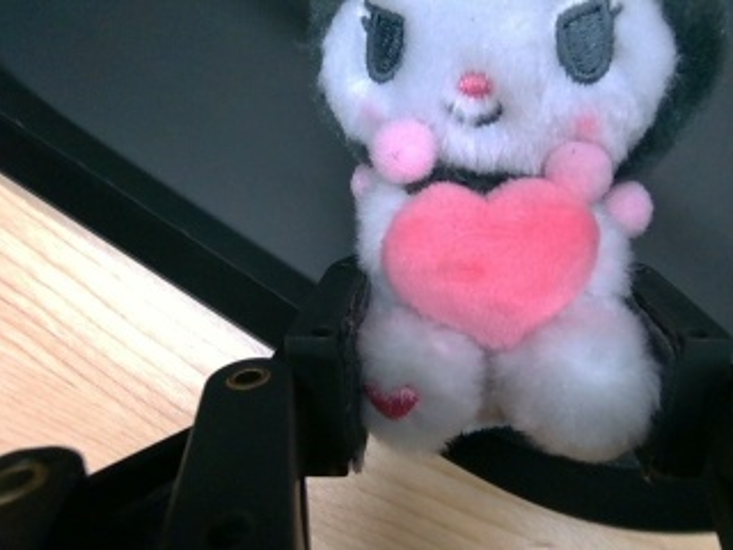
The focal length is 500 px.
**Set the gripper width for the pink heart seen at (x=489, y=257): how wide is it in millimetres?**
~26 millimeters.

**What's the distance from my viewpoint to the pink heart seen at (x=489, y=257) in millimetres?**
~62 millimeters.

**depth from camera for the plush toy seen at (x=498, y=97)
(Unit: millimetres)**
~62 millimeters.

